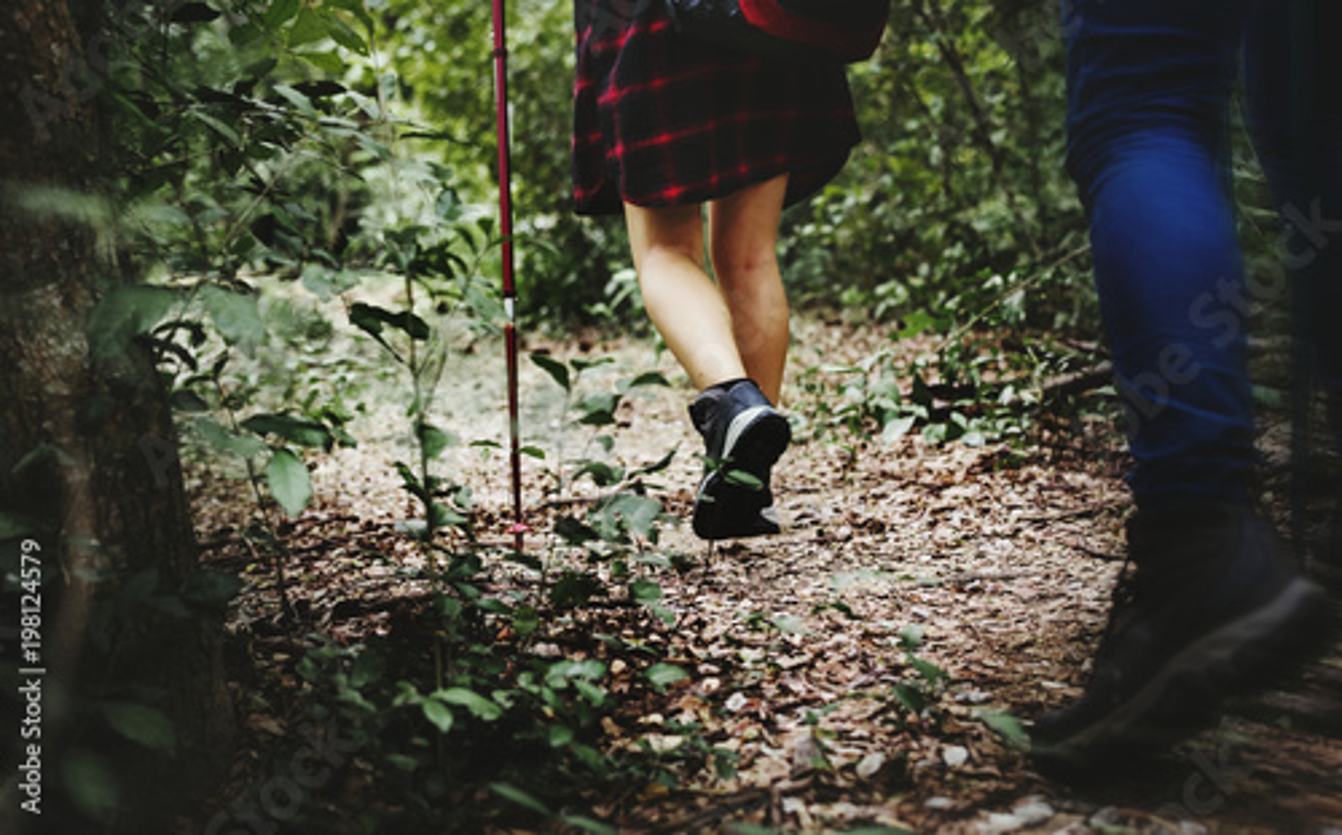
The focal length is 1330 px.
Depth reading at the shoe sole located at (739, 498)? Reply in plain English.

Approximately 1.79 m.

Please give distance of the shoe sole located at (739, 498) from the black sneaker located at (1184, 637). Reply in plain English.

The distance is about 0.72 m.

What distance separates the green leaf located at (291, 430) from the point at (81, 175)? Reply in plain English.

Roughly 0.31 m in a straight line.

